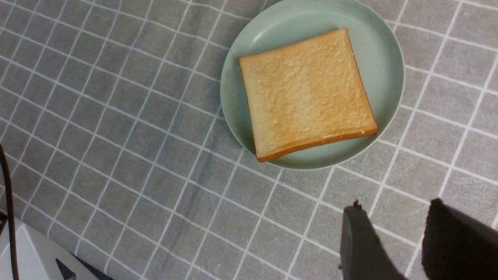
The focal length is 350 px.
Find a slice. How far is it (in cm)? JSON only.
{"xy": [310, 110], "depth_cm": 33.3}
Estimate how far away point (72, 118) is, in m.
0.466
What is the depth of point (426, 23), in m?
0.352
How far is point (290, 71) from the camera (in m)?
0.344
